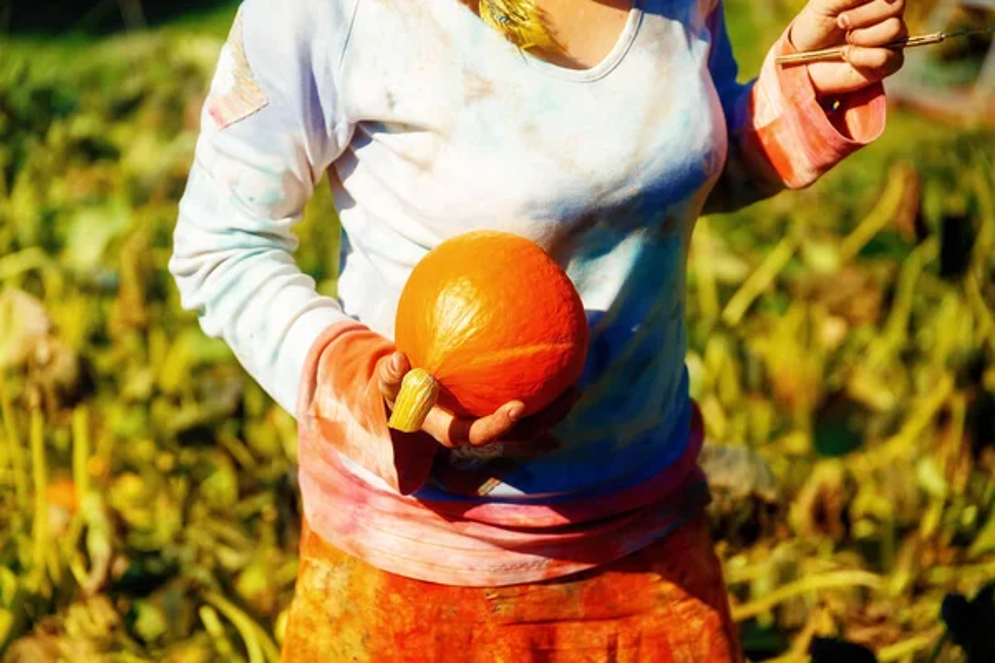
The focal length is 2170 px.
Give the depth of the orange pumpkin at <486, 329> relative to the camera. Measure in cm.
That's 162.4 centimeters.
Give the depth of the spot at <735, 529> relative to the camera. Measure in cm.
That's 261.9 centimeters.
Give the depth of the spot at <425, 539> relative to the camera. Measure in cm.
That's 178.2 centimeters.
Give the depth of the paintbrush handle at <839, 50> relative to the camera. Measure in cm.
That's 175.4 centimeters.
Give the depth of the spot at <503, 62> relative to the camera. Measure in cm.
That's 167.8 centimeters.
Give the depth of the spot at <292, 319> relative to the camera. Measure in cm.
That's 173.5 centimeters.
